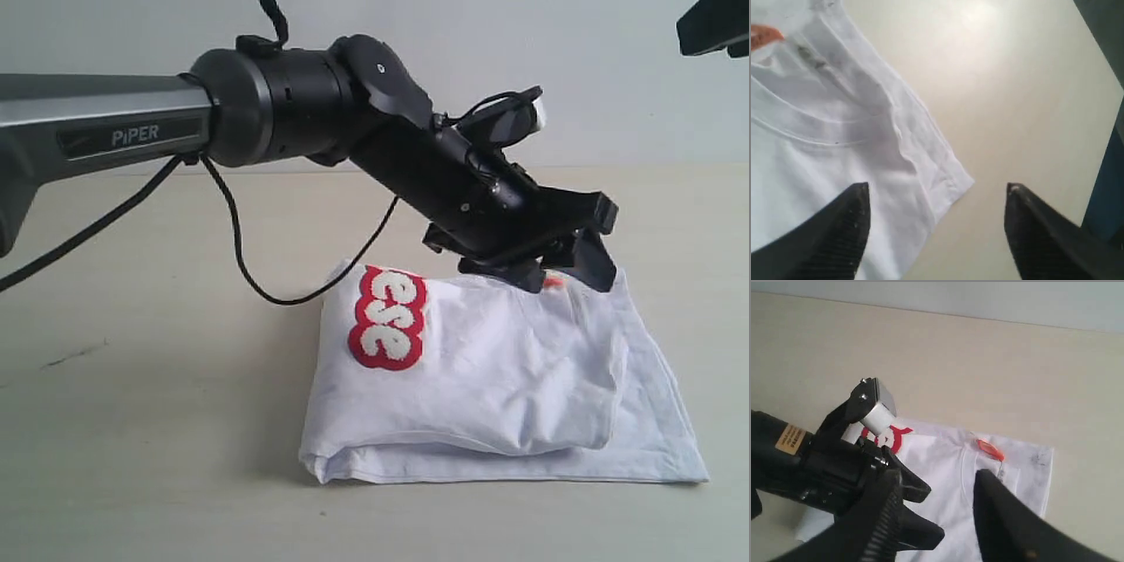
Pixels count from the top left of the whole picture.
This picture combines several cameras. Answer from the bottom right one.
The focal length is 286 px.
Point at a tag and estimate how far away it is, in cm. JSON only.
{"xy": [989, 449], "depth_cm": 46.7}
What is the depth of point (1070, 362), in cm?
51.7
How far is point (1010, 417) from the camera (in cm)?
49.1
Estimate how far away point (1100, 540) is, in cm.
38.6
